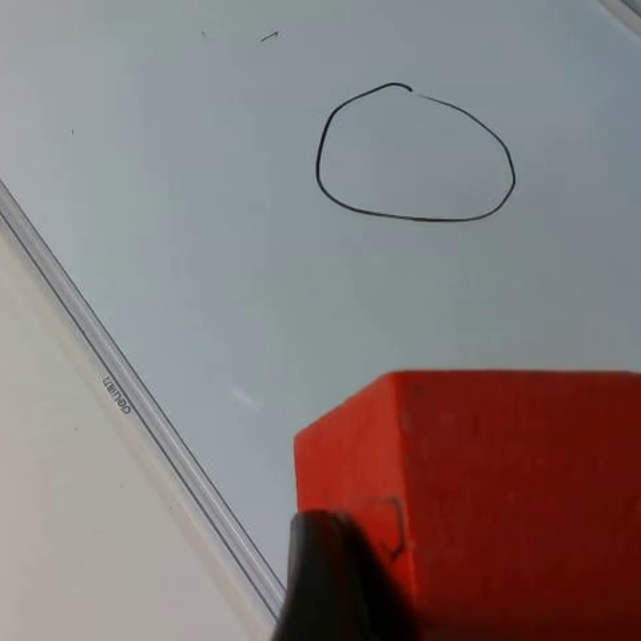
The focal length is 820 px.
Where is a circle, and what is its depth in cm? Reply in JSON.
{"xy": [414, 148], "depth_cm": 45.5}
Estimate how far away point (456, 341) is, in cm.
40.8
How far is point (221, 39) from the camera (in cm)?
48.8
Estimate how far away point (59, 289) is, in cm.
42.1
